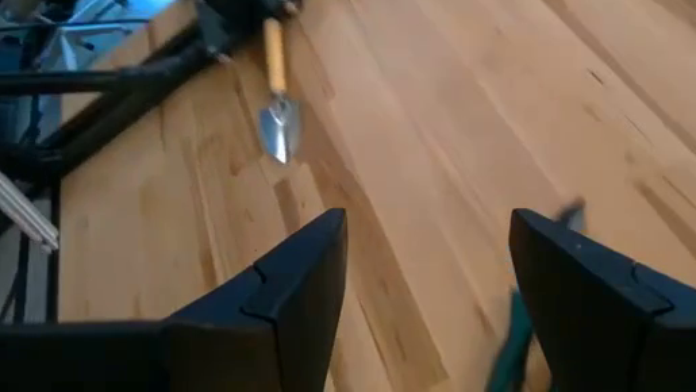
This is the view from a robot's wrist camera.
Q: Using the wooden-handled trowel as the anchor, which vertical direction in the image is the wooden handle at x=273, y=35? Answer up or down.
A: up
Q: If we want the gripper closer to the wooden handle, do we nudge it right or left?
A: left
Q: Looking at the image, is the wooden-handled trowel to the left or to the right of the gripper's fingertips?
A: left
